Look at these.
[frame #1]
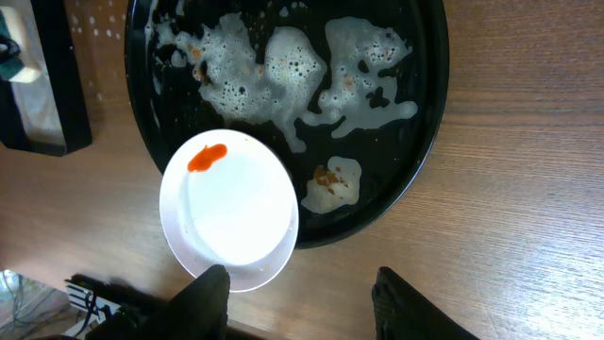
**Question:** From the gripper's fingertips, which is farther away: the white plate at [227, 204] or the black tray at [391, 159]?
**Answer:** the white plate

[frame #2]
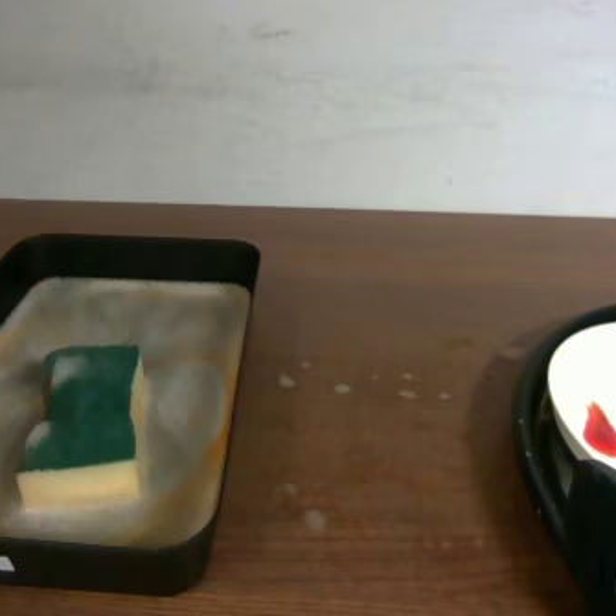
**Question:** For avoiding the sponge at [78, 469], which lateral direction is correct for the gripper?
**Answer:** right

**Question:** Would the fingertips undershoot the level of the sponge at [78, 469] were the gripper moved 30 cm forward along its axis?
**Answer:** nope

